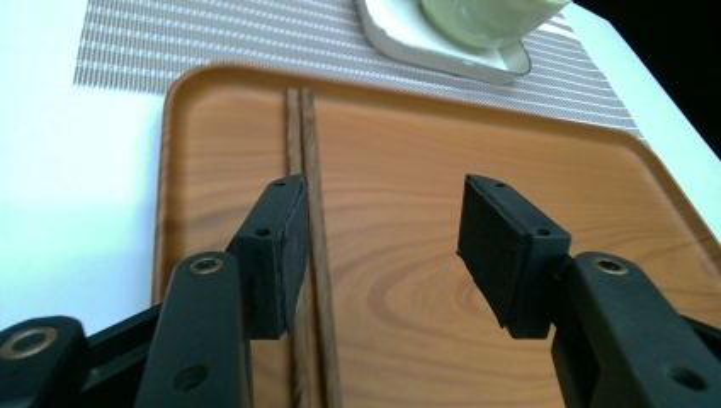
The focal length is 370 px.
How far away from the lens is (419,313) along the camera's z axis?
15.9 cm

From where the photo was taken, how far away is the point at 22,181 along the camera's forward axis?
0.415 feet

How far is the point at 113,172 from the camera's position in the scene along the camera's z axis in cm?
14.2

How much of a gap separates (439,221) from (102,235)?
145 millimetres

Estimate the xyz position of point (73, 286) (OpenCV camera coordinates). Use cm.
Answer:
(-9.3, 2.7, 11.8)

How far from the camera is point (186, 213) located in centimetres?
14.0

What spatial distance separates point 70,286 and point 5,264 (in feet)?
0.060

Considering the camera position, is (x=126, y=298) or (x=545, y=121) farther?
(x=545, y=121)

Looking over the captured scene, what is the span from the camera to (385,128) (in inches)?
8.23

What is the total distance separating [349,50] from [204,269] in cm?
20.2

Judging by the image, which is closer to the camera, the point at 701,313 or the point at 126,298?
the point at 126,298

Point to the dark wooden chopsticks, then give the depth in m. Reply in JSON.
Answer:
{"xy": [305, 153], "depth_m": 0.176}

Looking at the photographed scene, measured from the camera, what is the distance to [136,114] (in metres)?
0.158

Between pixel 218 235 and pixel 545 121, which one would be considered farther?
pixel 545 121

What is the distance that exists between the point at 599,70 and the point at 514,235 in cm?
42.0

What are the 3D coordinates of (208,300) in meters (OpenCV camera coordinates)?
(-0.026, 0.017, 0.063)

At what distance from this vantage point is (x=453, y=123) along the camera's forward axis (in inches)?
9.38

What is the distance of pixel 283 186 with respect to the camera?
0.103 metres
